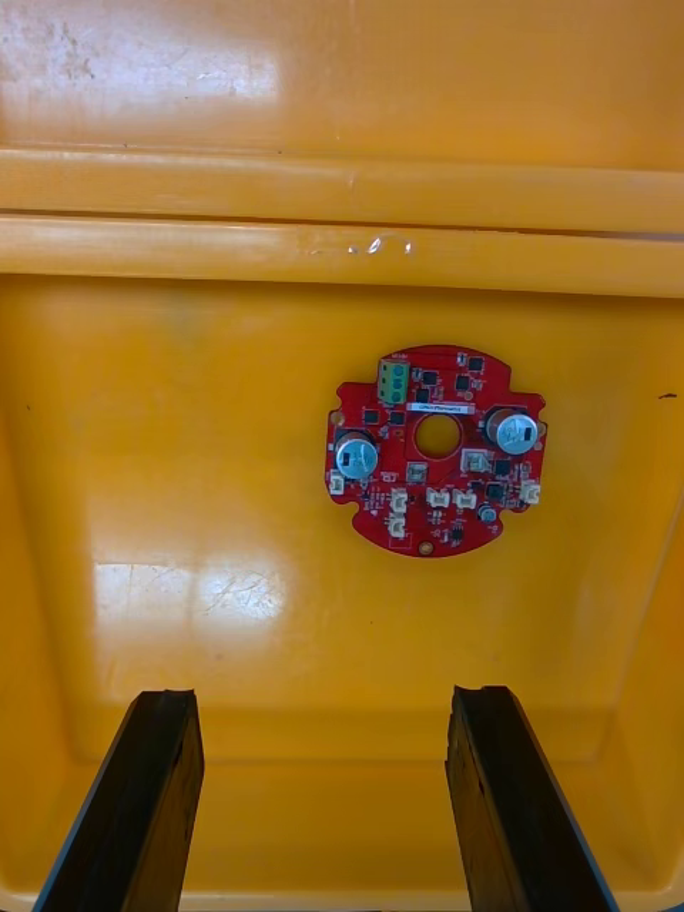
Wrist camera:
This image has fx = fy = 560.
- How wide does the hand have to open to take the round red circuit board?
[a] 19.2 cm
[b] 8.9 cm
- [b] 8.9 cm
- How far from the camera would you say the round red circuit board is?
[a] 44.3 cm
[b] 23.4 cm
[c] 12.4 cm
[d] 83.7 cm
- [b] 23.4 cm
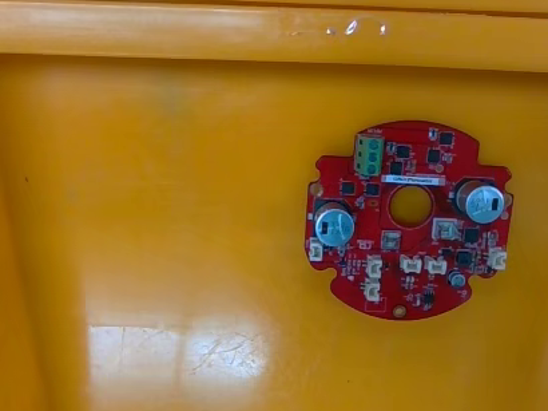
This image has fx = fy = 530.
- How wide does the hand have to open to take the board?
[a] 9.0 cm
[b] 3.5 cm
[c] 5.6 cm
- [a] 9.0 cm
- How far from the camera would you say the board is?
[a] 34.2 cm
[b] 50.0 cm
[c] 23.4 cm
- [c] 23.4 cm
